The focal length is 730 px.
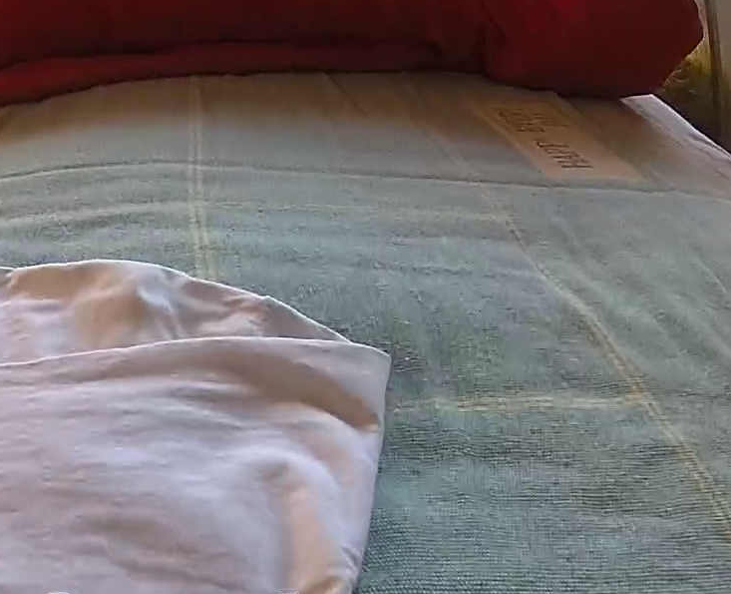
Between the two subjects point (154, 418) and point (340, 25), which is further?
point (340, 25)

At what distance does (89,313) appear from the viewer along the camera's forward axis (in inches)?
9.93

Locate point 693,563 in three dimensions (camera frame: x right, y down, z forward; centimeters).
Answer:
(10.2, 7.2, 19.8)

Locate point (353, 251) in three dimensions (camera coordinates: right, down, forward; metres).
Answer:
(-0.005, -0.020, 0.330)

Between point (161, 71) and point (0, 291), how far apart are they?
33.3cm

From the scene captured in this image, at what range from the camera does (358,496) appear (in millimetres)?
192

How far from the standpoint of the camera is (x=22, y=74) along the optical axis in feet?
1.722

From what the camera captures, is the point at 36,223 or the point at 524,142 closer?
the point at 36,223

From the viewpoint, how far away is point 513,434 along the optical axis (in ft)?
0.779

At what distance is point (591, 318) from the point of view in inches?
12.15

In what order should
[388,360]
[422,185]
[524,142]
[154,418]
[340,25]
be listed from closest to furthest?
[154,418] < [388,360] < [422,185] < [524,142] < [340,25]

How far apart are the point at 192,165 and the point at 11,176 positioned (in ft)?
0.340

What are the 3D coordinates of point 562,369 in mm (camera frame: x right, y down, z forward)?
(75, 24, 273)

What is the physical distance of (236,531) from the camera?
0.574 feet

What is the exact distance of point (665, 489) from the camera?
22.4 cm

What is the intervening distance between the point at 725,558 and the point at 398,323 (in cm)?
14.5

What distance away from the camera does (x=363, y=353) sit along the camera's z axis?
252 millimetres

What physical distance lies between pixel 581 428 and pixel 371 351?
77 mm

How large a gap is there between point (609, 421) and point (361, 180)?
20.4cm

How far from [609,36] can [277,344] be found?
0.497 meters

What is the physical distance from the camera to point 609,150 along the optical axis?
51.6 centimetres

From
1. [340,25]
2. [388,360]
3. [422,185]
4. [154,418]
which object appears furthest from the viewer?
[340,25]
